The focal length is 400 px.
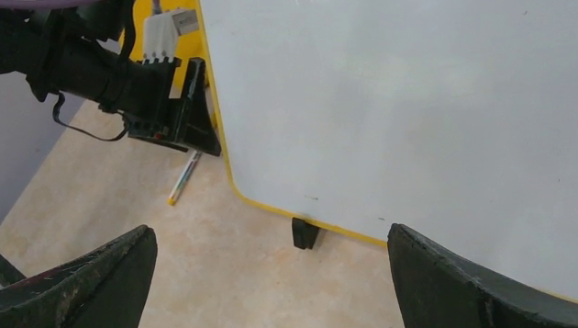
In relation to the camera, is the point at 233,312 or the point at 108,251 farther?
the point at 233,312

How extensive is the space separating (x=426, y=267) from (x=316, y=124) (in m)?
0.23

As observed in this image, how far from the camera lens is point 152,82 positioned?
43.3 cm

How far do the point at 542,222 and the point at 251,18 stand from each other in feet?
0.84

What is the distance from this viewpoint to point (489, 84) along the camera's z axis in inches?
9.42

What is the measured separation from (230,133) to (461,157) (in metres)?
0.21

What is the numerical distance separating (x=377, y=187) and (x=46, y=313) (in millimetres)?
273

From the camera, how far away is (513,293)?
8.2 cm

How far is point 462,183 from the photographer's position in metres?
0.28

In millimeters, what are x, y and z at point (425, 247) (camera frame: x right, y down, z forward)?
(40, 24, 115)

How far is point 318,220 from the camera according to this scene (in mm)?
372

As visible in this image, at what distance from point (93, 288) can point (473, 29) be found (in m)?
0.23

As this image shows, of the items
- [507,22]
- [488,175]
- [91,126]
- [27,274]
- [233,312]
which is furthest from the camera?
[91,126]

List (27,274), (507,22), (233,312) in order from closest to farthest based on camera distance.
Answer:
(507,22) < (233,312) < (27,274)

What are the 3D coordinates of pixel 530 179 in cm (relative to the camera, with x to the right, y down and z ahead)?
(15.1, 1.0, 24.8)

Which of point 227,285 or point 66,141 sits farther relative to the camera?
point 66,141

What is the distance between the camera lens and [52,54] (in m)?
0.36

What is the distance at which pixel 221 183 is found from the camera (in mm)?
494

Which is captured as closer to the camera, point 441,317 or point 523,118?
point 441,317

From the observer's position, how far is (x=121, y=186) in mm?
579

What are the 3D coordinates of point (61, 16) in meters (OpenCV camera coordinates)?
(-0.204, -0.133, 0.355)

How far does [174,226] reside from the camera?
1.619 ft

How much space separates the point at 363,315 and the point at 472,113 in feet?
0.64
